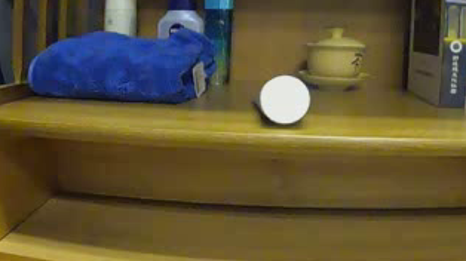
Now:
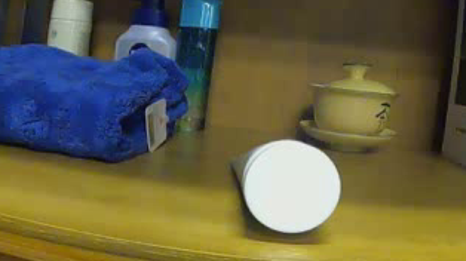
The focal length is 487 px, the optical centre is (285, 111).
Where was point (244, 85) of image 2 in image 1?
[256, 47]
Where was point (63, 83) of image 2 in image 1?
[139, 56]
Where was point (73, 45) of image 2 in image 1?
[125, 28]
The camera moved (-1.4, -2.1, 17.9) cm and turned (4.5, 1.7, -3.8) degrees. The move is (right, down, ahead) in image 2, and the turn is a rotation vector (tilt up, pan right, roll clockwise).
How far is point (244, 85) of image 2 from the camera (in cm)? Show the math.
In image 1: (256, 47)
Lens distortion: too large to triangulate
Depth ≈ 54.2 cm
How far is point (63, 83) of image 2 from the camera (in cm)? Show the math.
In image 1: (139, 56)
Lens distortion: too large to triangulate
Depth ≈ 28.5 cm
